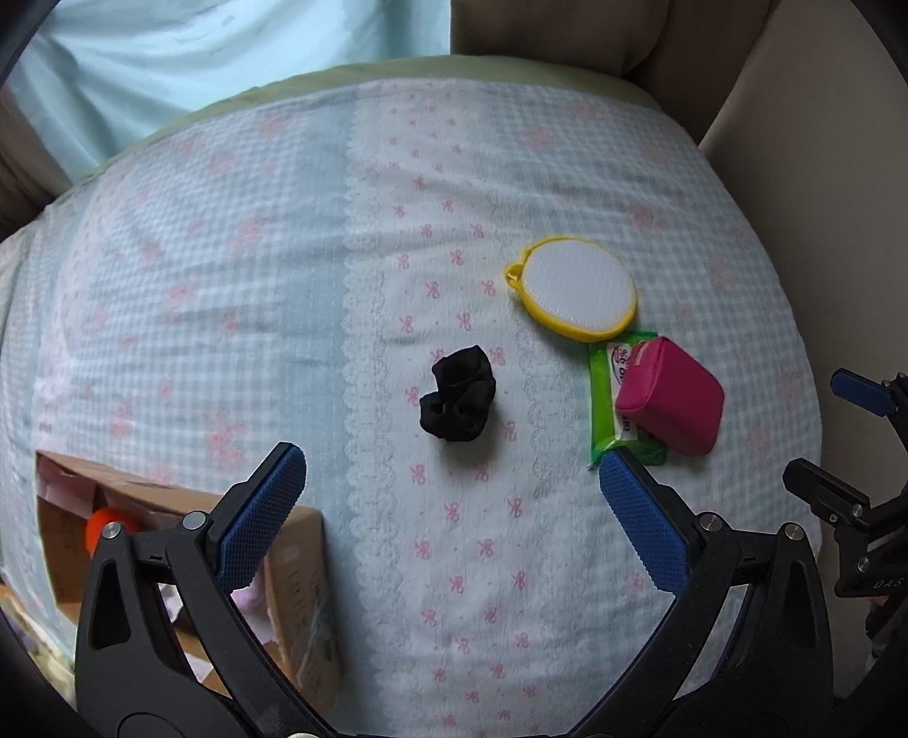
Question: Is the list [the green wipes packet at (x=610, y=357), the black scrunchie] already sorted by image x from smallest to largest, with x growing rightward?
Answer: no

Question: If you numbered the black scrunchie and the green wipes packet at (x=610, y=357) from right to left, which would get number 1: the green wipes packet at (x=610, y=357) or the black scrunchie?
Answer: the green wipes packet

